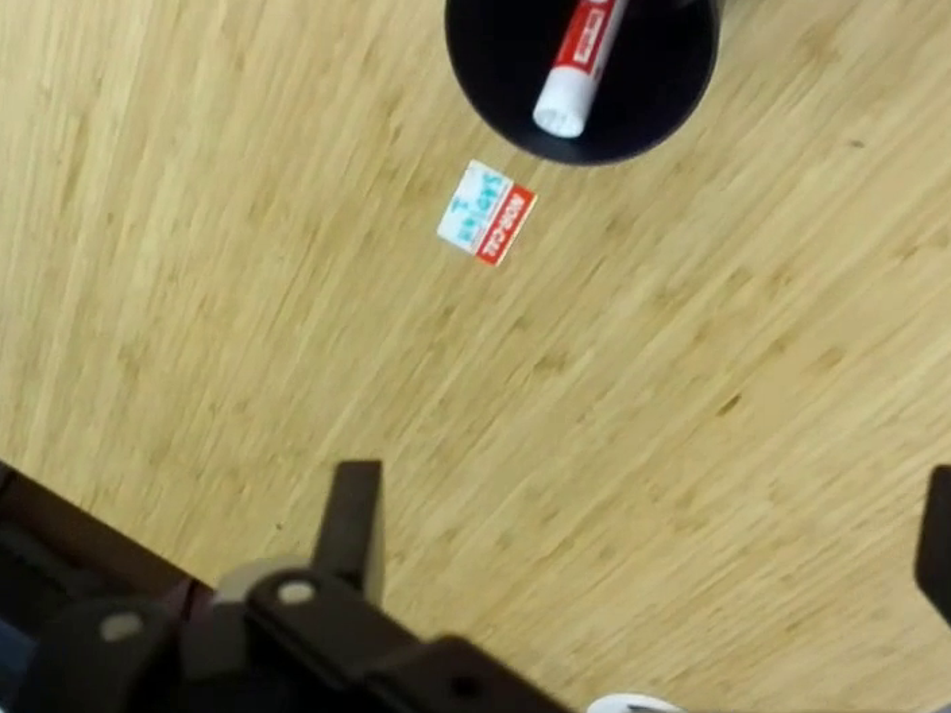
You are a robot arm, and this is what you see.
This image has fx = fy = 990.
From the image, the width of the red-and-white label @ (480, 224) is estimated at 37 mm.
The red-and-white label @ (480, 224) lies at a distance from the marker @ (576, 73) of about 180 mm.
